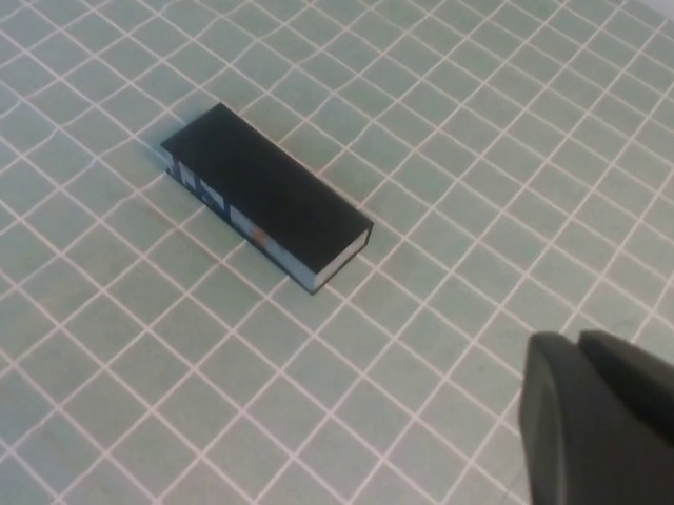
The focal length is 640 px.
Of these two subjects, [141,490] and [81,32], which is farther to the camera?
[81,32]

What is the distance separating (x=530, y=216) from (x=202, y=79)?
350 millimetres

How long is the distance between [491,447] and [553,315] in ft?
0.450

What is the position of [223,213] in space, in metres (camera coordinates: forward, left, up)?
(0.547, 0.095, 0.046)

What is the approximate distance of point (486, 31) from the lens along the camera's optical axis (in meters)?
0.735

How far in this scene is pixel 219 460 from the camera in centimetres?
46.1

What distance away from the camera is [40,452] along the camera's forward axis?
44.9cm

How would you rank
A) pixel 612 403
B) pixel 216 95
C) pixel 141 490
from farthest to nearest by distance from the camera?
pixel 216 95, pixel 141 490, pixel 612 403

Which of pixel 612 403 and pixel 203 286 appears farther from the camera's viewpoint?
pixel 203 286

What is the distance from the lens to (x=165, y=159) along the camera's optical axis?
589 millimetres

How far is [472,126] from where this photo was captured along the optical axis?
65.9 centimetres

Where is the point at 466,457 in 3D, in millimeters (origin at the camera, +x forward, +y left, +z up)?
(485, -99, -144)

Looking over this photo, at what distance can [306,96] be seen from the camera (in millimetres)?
652

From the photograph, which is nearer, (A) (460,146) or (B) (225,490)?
(B) (225,490)

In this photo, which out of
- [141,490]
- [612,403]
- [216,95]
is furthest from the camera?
[216,95]

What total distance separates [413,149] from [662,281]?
0.261 metres

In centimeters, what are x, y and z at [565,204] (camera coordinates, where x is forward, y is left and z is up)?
(62.3, -22.3, 6.0)

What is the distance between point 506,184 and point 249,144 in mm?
253

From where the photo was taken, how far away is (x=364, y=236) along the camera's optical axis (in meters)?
0.538

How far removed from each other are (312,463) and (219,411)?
79 mm

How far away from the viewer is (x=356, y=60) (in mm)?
686

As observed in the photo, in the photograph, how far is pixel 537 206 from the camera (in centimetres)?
61.7

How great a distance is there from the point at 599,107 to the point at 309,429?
475mm
